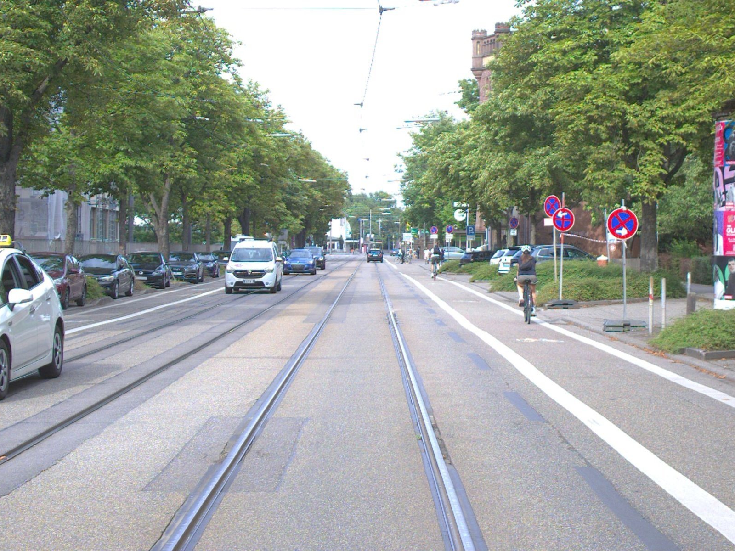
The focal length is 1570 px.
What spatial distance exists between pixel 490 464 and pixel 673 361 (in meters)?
11.6

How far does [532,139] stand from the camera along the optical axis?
2942 inches

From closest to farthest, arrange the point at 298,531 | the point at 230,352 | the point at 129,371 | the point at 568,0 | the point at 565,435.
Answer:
the point at 298,531, the point at 565,435, the point at 129,371, the point at 230,352, the point at 568,0

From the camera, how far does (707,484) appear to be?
10426 mm

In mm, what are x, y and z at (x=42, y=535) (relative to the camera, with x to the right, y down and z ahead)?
(-1698, 1348, 8227)

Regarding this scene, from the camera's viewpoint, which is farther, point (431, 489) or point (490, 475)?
point (490, 475)

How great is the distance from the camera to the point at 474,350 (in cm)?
2379

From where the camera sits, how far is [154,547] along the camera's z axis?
795cm

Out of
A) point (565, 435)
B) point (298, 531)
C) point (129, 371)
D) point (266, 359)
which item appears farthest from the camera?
point (266, 359)

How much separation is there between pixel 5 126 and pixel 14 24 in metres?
2.78

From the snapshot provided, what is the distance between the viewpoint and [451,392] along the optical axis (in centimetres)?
1658

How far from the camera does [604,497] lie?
31.7 feet

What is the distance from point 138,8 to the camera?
129 ft

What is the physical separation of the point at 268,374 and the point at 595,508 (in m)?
9.58

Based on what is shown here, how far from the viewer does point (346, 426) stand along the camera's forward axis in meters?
13.4

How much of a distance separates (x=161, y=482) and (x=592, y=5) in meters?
36.5

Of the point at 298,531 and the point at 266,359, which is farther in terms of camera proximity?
the point at 266,359

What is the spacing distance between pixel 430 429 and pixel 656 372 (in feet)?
24.6

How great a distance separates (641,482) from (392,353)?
1233 cm

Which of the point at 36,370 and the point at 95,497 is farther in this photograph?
the point at 36,370

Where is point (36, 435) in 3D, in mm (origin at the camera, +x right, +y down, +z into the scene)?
(-2618, 1261, 12459)

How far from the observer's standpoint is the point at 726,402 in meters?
16.2

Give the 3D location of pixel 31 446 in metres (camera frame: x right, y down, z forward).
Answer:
(-2.54, 1.28, 11.91)
